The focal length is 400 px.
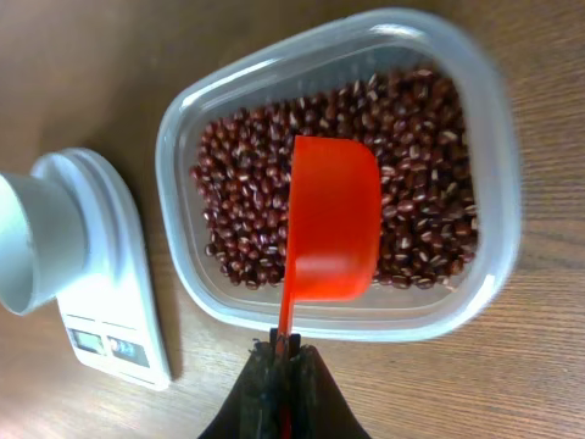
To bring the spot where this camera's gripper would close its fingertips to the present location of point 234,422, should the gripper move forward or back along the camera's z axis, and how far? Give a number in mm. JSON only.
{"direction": "back", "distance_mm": 36}

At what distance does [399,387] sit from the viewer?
0.229 m

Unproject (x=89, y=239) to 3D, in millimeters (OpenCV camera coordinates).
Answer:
(-169, 17, 329)

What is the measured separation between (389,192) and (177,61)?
0.678 feet

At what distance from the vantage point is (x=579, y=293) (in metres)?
0.171

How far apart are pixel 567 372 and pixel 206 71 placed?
0.275 metres

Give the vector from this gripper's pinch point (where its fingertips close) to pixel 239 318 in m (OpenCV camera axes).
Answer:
(-0.025, 0.012, 0.093)

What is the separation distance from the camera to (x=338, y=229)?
0.351 ft

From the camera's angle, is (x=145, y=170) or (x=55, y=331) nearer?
(x=145, y=170)

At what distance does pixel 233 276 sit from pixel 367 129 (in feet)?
0.325

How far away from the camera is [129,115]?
0.339 m

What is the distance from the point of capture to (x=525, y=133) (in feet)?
0.570

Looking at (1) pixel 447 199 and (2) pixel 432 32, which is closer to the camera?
(2) pixel 432 32

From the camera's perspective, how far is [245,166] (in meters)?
0.200

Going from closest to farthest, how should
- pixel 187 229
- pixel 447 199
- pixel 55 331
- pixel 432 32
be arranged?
pixel 432 32, pixel 447 199, pixel 187 229, pixel 55 331

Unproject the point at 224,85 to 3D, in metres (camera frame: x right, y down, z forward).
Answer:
(-0.030, -0.059, 0.175)

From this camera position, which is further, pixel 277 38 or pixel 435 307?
pixel 277 38

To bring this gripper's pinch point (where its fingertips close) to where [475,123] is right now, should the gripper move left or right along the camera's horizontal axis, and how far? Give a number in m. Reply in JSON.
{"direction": "right", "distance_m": 0.055}

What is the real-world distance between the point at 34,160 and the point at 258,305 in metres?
0.405

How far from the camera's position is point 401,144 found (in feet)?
0.549

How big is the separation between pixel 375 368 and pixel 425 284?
3.89 inches

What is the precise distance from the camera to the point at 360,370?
24.3 cm

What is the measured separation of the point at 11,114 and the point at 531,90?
1.787ft

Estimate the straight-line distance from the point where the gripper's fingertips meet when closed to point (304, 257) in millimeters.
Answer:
27

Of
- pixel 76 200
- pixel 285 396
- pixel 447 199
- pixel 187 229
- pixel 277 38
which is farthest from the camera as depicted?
pixel 76 200

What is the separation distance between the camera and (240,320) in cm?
18.8

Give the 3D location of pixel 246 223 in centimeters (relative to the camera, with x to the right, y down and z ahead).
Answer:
(-2.3, 0.2, 20.3)
